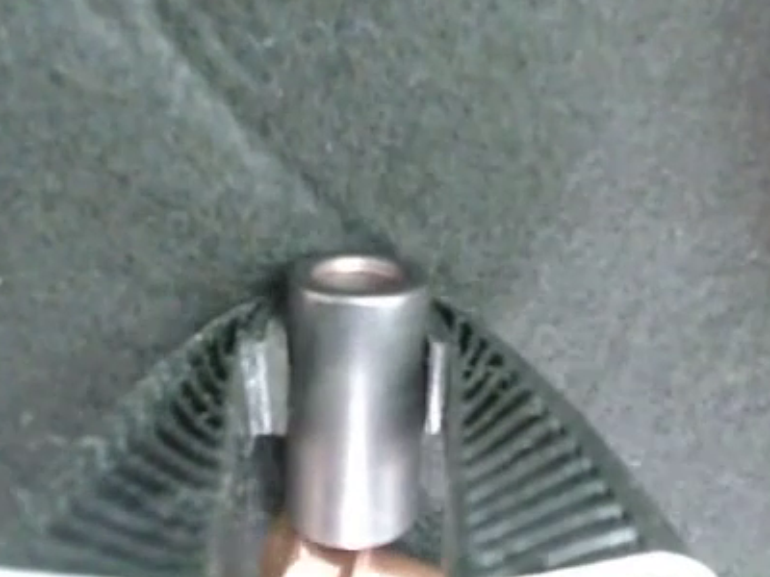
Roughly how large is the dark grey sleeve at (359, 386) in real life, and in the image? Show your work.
Real size ≈ 4.2 cm
Endpoints: (359, 254), (359, 549)
Size in the image = 549 − 254 = 295 px
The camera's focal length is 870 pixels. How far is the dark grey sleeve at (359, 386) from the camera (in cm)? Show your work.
Depth = focal length × real size / size in the image = 870 × 4.2 / 295 = 12.4 cm
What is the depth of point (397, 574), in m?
0.132
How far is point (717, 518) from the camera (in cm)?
17.5
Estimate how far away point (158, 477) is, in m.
0.093
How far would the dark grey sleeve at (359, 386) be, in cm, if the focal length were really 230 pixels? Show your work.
Depth = focal length × real size / size in the image = 230 × 4.2 / 295 = 3.3 cm
